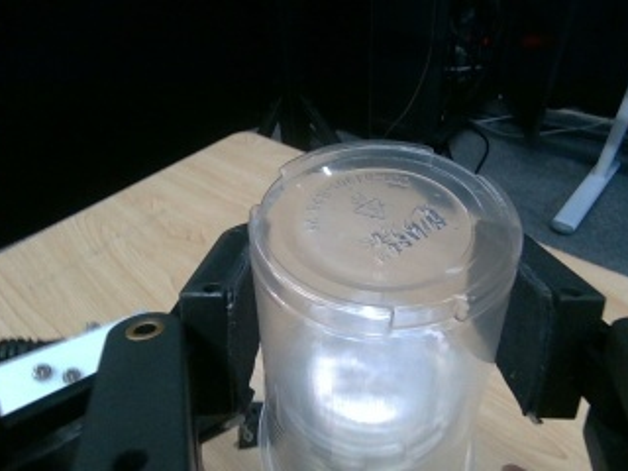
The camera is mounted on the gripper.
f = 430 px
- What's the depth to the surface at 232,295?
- around 73 millimeters
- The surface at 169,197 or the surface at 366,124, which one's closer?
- the surface at 169,197
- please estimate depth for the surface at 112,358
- around 62 millimeters
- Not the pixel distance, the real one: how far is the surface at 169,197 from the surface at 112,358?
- around 470 millimeters
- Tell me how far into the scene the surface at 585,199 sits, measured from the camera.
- around 1386 millimeters
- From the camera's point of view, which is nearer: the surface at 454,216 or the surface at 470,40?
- the surface at 454,216
